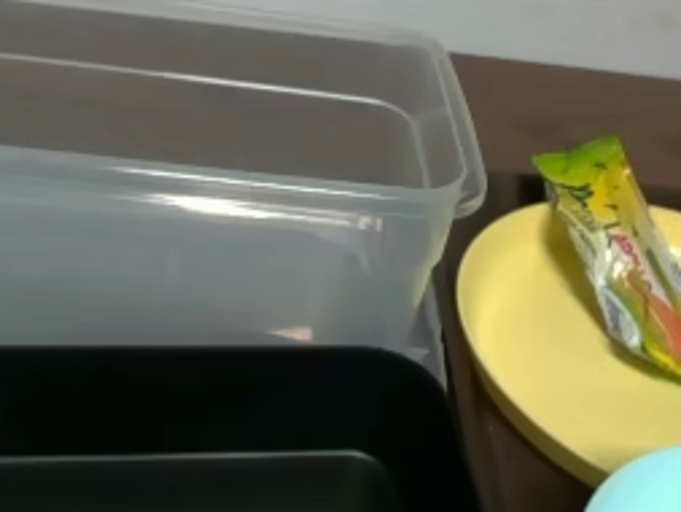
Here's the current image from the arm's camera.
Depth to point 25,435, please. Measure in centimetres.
The depth is 28.7cm.

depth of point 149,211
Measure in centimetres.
Somewhere near 26.1cm.

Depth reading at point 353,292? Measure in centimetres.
Estimated at 28.6cm.

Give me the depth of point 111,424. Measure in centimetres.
Roughly 29.0cm.

